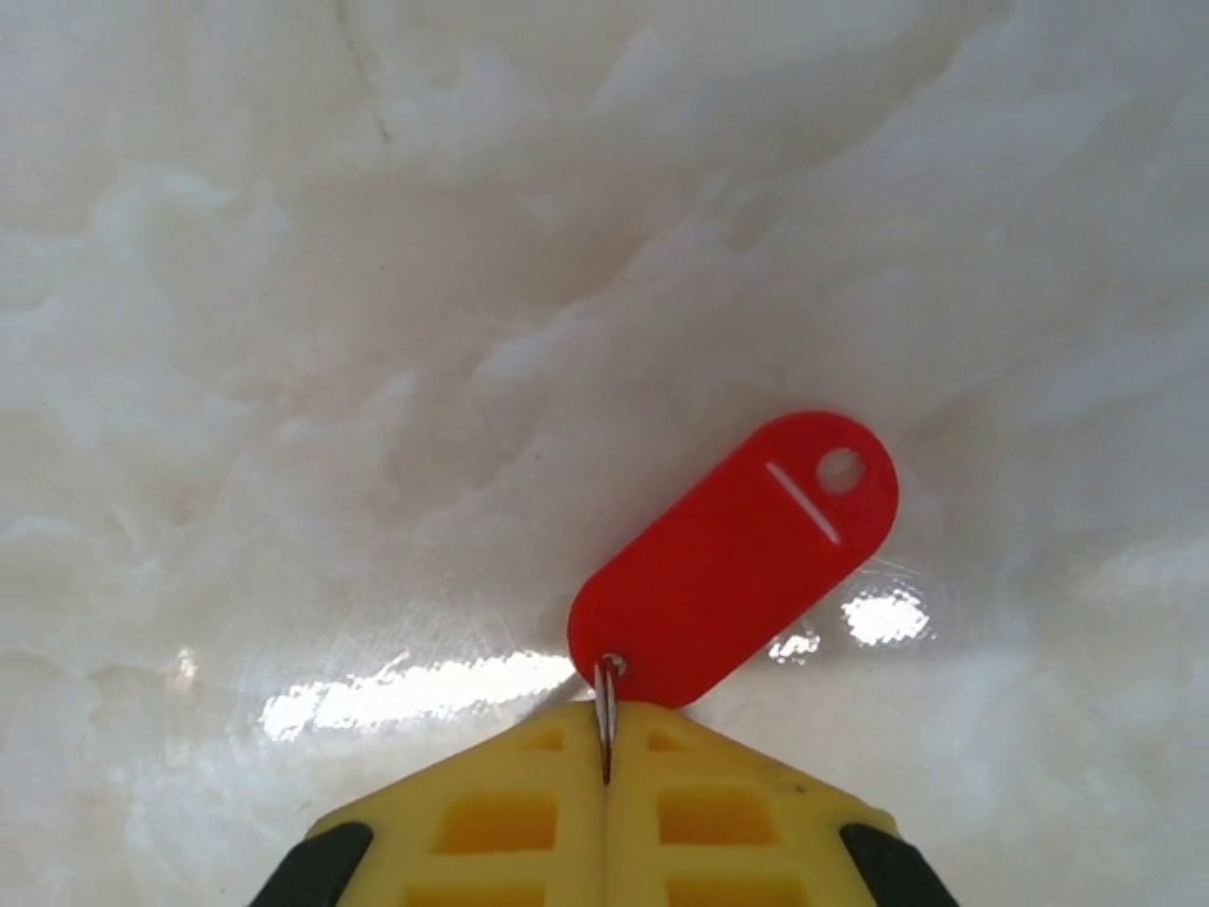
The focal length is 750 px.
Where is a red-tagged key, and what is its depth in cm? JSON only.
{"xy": [796, 509], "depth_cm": 9.5}
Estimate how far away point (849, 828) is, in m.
0.063
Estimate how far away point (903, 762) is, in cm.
10.8
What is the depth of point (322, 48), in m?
0.087
